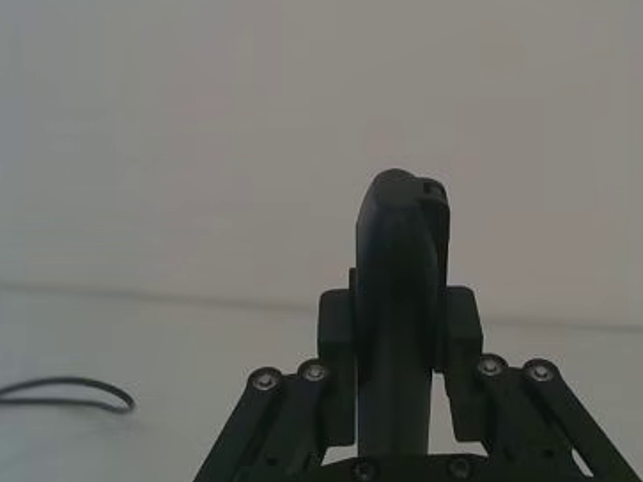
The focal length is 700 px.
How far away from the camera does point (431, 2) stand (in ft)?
1.631

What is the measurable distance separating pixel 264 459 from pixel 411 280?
1.89 inches

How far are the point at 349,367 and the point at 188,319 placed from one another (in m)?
0.528

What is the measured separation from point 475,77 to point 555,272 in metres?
0.172

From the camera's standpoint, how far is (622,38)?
1.485ft

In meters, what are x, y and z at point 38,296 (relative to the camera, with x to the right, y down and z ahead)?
(-0.302, 0.058, 0.772)

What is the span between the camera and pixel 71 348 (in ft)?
2.146

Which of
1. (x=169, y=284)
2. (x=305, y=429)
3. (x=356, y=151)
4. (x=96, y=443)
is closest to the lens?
(x=305, y=429)

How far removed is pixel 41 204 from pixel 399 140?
16.81 inches

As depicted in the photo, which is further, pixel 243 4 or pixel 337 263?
pixel 337 263

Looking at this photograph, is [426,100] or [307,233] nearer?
[426,100]

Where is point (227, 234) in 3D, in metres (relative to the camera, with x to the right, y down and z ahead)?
(-0.090, -0.007, 0.684)

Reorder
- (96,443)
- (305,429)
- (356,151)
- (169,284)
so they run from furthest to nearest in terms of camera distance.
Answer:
1. (169,284)
2. (356,151)
3. (96,443)
4. (305,429)

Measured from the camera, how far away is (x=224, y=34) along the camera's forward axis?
58.2 centimetres

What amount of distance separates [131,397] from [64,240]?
29.1cm

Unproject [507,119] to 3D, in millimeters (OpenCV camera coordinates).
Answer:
(141, -92, 514)

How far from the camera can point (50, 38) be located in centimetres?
66.2

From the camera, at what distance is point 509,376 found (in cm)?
14.7

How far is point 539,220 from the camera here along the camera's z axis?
0.540 m

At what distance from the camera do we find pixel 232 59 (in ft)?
1.936

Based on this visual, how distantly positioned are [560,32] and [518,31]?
0.030 meters

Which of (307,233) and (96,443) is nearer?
(96,443)

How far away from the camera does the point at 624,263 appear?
20.76 inches
